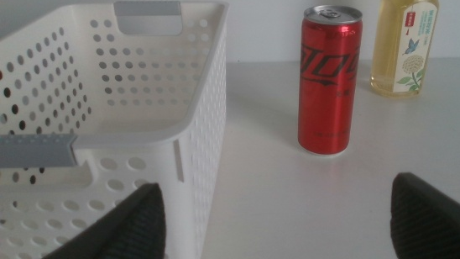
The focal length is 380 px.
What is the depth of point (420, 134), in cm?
43.8
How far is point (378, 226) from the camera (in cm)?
31.5
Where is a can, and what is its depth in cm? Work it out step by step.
Position in the image: (330, 78)
Edge pixels: (326, 154), (332, 5)
Size in the image = √((332 − 326)² + (154 − 5)²) = 149 px
Real size ≈ 15.0 cm
Distance from the camera = focal length × real size / size in the image = 380 × 15.0 / 149 = 38.3 cm
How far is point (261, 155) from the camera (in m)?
0.406
